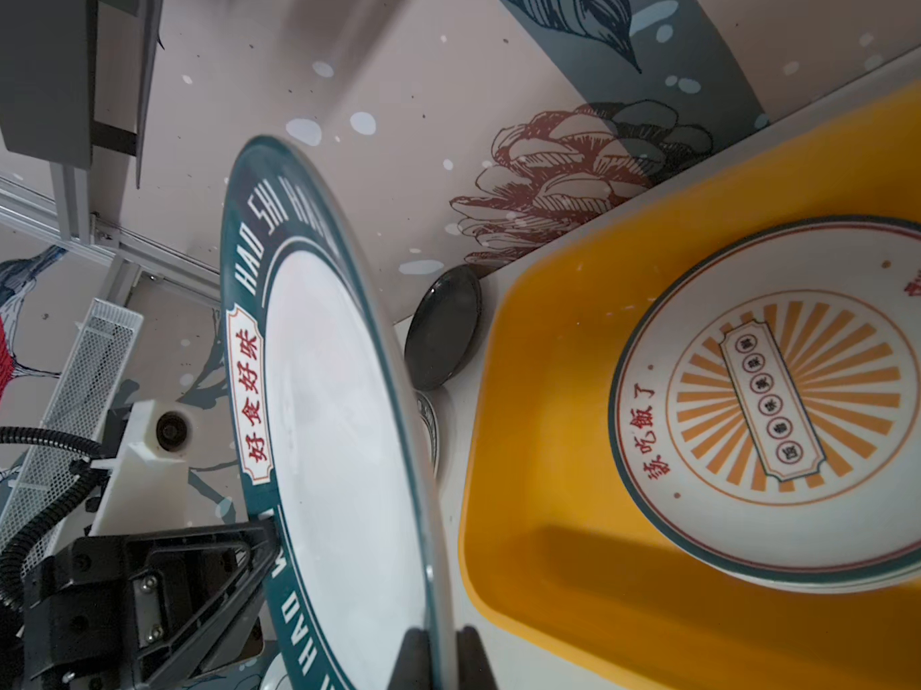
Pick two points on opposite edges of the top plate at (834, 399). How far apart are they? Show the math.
Physical span ≈ 17.1 cm
Edge pixels: (825, 218), (844, 583)
Span in pixels = √((844 − 825)² + (583 − 218)²) = 365 px
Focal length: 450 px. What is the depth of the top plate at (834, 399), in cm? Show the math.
Depth = focal length × physical span ÷ span in pixels = 450 × 17.1 ÷ 365 = 21.1 cm
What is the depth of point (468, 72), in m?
0.34
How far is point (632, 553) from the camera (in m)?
0.30
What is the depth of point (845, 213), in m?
0.24
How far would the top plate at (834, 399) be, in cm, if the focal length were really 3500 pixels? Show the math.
Depth = focal length × physical span ÷ span in pixels = 3500 × 17.1 ÷ 365 = 164.0 cm
